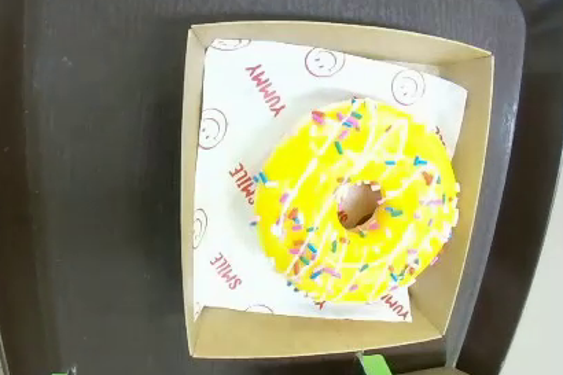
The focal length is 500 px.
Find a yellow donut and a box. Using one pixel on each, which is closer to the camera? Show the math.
Yellow donut: at (359, 140), depth: about 19.7 cm
Box: at (221, 333), depth: about 24.1 cm
Compare the depths: 19.7 < 24.1
Answer: yellow donut
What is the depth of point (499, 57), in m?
0.224
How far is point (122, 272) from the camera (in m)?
0.244
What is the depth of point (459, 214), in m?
0.225
